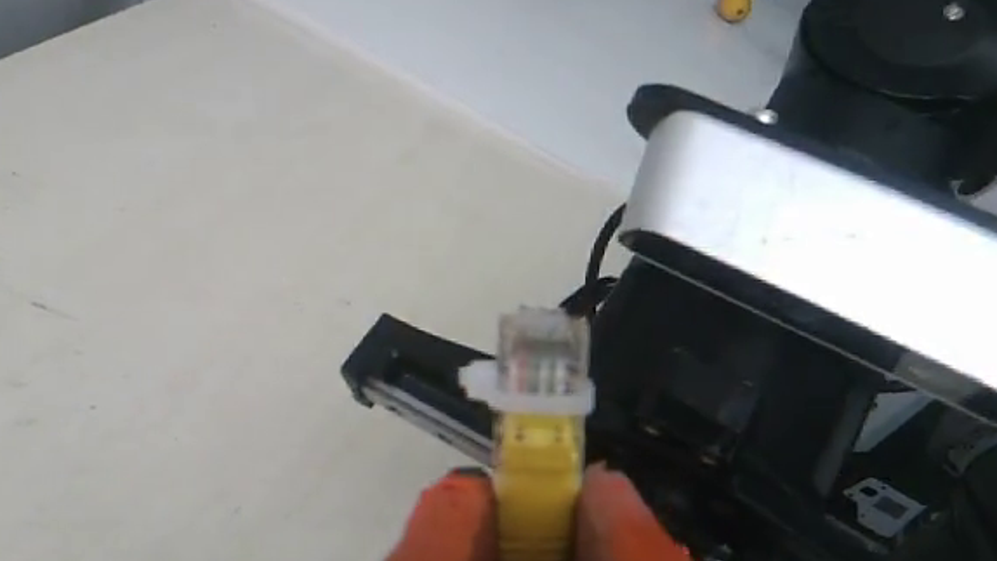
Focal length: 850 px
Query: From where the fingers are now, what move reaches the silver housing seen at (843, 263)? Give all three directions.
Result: Right: 6.3 cm, up: 1.7 cm, forward: 6.7 cm.
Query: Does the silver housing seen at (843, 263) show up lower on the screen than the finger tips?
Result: No.
